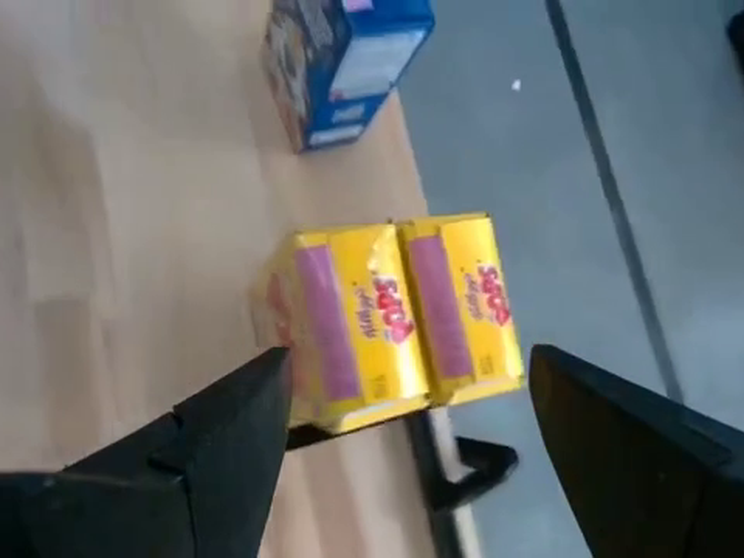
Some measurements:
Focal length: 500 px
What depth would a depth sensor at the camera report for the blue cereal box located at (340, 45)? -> I'd say 22.0 cm.
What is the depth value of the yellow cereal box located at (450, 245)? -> It's about 19.7 cm away.
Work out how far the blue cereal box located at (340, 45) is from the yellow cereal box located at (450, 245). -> approx 10.3 cm
